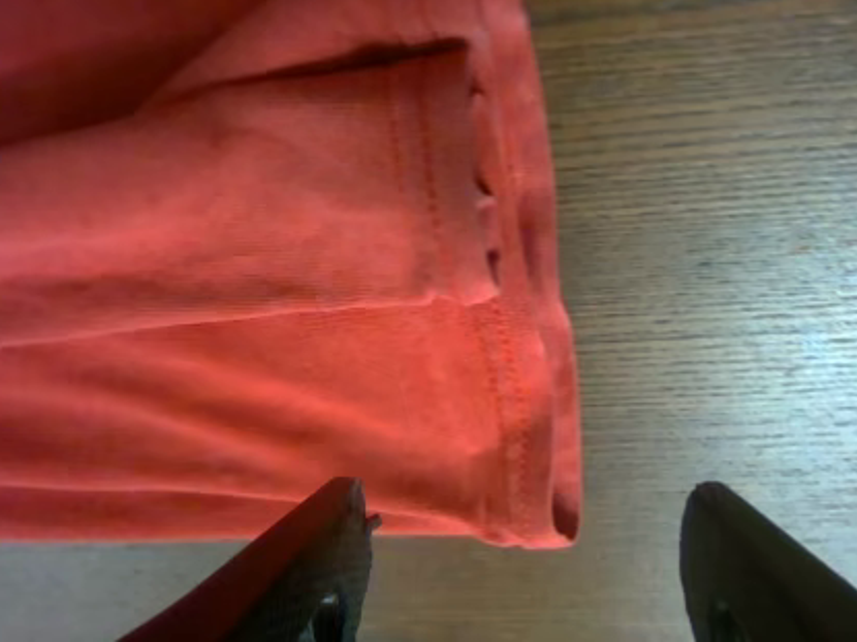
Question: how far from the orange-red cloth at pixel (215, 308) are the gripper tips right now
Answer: 9.4 cm.

